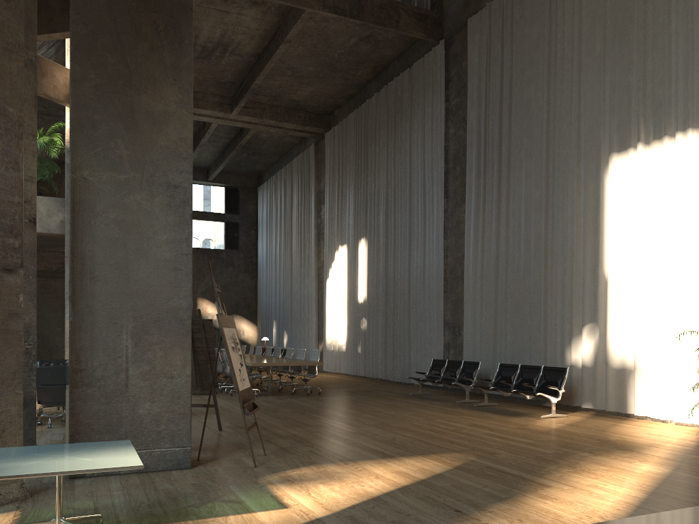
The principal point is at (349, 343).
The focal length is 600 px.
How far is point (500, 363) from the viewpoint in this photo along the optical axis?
42.0ft

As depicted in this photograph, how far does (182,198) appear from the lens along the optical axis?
5844mm

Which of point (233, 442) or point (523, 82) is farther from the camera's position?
point (523, 82)

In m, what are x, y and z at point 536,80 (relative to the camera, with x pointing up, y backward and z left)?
(5.16, -11.80, -3.69)

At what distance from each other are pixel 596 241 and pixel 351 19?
8.11 metres

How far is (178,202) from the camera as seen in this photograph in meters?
5.83

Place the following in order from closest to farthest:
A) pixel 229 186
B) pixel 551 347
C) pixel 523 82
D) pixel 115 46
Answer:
pixel 115 46
pixel 551 347
pixel 523 82
pixel 229 186

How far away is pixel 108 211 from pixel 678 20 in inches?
344

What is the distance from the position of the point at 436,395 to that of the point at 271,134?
14870mm

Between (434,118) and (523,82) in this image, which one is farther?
(434,118)

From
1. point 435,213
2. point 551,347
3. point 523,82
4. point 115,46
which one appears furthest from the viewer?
point 435,213

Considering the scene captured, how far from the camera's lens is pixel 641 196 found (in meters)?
9.58

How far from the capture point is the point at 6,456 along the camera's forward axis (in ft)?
12.4

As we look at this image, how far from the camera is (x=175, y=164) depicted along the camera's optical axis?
19.1 feet

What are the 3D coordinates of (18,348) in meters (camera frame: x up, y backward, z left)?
(-0.04, -4.76, 2.63)

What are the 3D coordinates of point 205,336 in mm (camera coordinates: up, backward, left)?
(94, -7954, 1905)

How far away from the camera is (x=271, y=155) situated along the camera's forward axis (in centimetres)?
2660

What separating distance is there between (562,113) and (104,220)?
354 inches

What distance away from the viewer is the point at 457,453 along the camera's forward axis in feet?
22.4

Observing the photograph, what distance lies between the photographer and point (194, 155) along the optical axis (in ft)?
81.6

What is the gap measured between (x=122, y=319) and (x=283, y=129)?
1779 centimetres

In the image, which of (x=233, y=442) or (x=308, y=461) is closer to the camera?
(x=308, y=461)

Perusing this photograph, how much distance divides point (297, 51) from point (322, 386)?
31.0 ft
